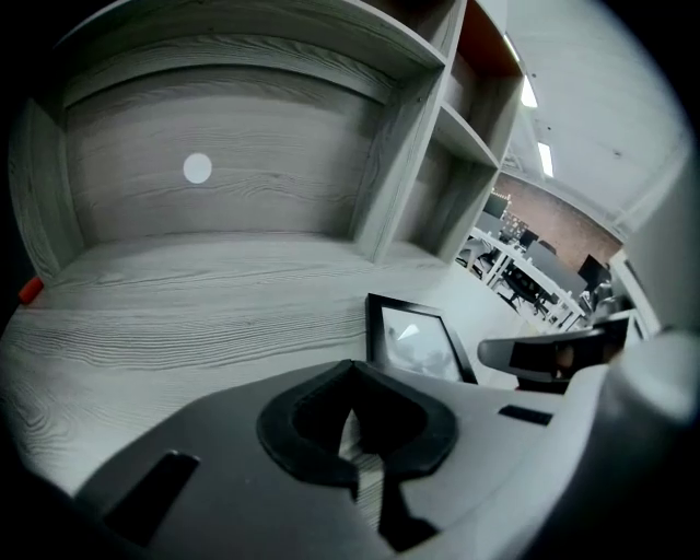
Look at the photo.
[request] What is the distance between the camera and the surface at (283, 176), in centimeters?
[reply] ~25 cm.
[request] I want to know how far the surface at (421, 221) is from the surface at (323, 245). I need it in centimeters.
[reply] ~31 cm.
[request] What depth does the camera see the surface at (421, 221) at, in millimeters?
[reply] ~443 mm.
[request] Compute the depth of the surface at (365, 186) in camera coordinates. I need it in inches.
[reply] ~12 in.
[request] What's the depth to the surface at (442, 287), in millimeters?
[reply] ~290 mm.
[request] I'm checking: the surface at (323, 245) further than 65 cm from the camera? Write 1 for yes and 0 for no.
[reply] 0
